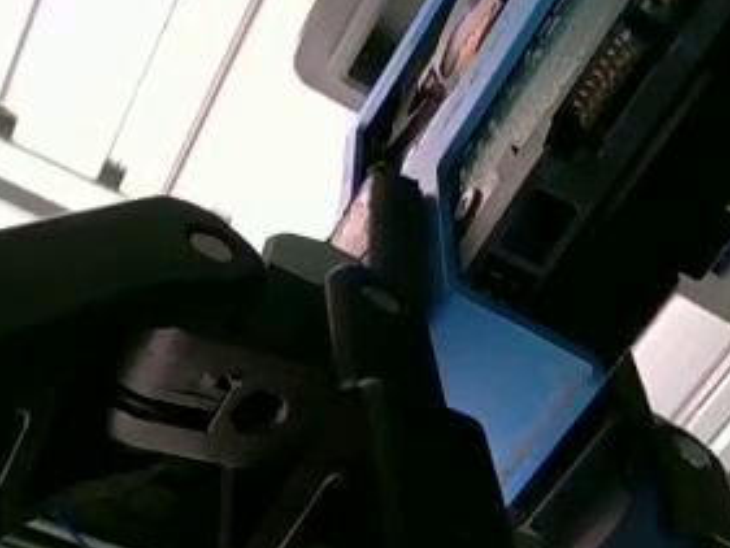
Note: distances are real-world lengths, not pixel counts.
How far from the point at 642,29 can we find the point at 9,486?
83 mm

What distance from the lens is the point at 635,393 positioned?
13.1 centimetres

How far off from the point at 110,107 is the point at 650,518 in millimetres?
288

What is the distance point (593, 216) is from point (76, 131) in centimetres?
27.3

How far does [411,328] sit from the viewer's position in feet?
0.36

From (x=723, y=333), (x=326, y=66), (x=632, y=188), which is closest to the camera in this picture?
(x=632, y=188)

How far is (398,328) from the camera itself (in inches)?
4.32

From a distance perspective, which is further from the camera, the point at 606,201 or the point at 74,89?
the point at 74,89

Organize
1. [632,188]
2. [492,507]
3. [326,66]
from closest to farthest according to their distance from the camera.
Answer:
[492,507], [632,188], [326,66]

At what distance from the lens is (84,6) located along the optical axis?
0.34m

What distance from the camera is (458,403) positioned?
132mm

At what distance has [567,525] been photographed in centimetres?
12.7

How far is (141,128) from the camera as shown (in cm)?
36.2

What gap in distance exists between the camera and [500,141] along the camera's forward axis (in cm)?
14.1

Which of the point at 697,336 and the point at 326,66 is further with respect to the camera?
the point at 697,336

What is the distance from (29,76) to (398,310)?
10.92 inches

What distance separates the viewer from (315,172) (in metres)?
0.37

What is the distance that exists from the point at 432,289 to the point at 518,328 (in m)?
0.01

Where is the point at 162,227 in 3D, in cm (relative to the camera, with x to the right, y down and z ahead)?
(-2.1, -0.5, 10.9)

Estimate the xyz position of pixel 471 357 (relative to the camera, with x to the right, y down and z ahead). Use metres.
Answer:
(0.013, 0.011, 0.128)

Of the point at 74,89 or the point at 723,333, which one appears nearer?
the point at 74,89

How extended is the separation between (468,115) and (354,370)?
64 mm

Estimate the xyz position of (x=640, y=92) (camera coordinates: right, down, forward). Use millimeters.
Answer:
(32, -21, 120)
